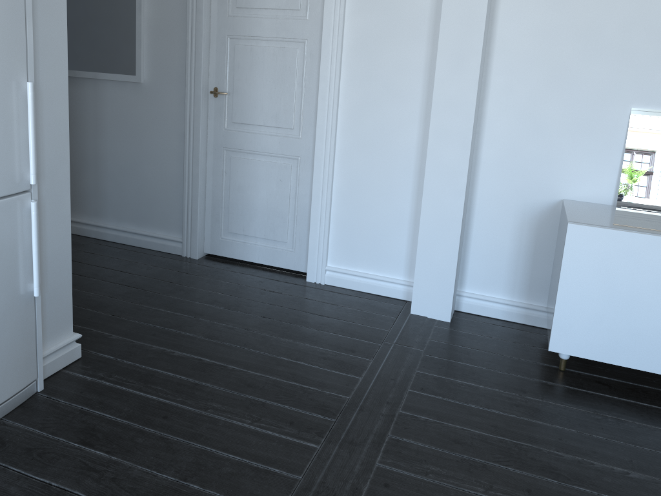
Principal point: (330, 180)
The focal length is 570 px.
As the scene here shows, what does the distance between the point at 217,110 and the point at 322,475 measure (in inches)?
95.4

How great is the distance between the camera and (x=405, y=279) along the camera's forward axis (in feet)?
11.2

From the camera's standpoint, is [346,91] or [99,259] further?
[99,259]

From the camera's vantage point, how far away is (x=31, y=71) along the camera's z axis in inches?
79.2

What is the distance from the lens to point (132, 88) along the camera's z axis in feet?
12.6

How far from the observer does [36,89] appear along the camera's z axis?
83.8 inches

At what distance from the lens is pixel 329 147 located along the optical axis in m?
3.40

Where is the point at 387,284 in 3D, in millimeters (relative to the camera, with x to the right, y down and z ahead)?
(345, 630, 3434)

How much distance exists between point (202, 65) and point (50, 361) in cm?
197

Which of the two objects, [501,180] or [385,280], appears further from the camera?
[385,280]

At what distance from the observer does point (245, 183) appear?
3725 mm

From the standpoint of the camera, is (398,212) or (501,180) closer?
(501,180)

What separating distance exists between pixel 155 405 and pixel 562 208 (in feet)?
7.07

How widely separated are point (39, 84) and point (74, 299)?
4.67ft

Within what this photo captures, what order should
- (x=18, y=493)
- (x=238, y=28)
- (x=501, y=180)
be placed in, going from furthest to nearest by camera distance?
(x=238, y=28) → (x=501, y=180) → (x=18, y=493)

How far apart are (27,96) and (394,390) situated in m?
1.85

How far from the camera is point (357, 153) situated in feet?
11.1

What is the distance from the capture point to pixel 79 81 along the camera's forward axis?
3981 millimetres

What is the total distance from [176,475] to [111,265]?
6.70 feet

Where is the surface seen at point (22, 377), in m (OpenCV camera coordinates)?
(-1.16, 0.74, 2.14)

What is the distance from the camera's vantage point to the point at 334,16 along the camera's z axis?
3267mm

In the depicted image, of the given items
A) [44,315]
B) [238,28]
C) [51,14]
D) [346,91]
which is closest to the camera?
[51,14]

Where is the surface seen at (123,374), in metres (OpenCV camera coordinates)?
(-0.87, 0.82, 2.40)
